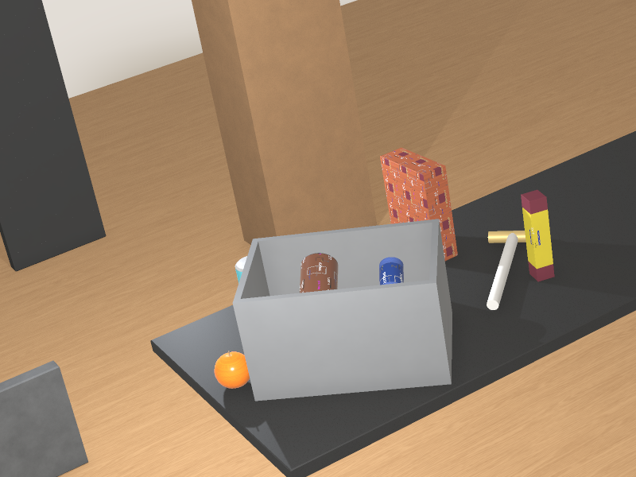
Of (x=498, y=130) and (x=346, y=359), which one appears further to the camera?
(x=498, y=130)

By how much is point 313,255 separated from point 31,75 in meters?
2.616

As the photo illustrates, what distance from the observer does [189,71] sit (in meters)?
6.921

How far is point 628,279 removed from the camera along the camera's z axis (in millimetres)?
2656

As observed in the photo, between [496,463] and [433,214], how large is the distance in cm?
95.2

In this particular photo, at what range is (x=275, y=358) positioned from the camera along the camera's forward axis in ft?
7.998

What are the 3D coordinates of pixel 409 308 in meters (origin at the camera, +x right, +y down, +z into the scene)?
(0.168, 0.127, 2.357)

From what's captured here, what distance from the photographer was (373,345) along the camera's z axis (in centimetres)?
240.2

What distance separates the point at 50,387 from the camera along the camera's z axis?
3.642 meters

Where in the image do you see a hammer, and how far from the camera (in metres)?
(504, 262), 2.756 metres

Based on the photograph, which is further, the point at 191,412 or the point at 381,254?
the point at 191,412

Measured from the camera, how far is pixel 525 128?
5.448 metres

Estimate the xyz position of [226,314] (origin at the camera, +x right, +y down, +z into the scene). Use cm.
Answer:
(-19.9, 16.6, 281.5)

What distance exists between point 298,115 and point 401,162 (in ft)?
5.673

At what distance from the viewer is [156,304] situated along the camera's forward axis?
4596mm

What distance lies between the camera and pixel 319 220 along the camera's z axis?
4.708m

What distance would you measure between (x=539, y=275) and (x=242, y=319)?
0.680 meters

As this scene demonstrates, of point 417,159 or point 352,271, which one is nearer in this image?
point 352,271
